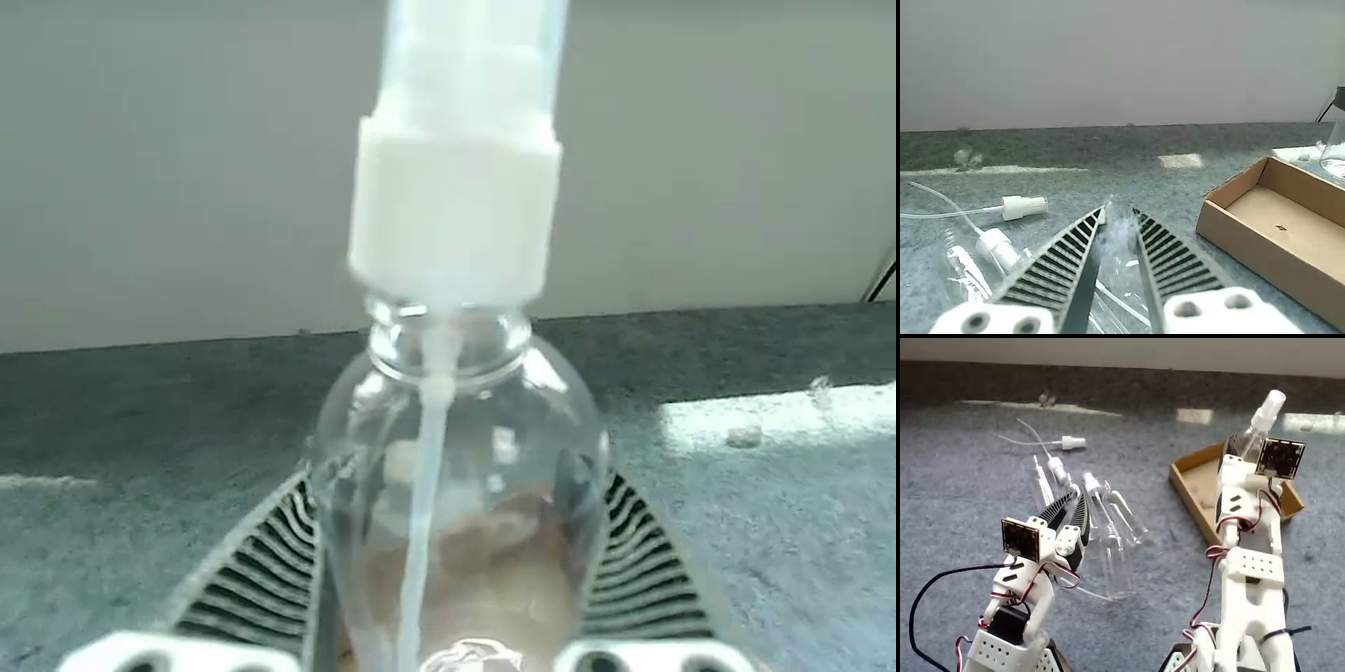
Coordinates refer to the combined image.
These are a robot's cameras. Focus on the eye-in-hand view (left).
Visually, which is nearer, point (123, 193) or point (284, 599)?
point (284, 599)

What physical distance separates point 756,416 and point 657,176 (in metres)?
0.156

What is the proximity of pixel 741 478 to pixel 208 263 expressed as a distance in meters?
0.327

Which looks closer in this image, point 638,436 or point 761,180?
point 638,436

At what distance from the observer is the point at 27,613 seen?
0.258m

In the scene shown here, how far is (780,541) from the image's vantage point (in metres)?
0.294

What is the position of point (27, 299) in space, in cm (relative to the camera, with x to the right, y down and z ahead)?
(-26.4, -2.3, 38.3)

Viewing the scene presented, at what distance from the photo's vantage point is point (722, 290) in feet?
1.475

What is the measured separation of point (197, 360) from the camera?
0.396 metres

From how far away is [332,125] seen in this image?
1.146 feet

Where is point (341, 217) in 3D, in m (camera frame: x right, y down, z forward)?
(-0.075, -0.072, 0.381)

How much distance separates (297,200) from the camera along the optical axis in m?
0.371

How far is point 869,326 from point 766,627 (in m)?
0.272

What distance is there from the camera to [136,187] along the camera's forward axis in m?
0.355

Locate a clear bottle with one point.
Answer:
[462, 476]

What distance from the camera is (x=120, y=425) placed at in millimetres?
349

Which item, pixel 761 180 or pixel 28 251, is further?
pixel 761 180

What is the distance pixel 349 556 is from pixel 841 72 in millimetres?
405
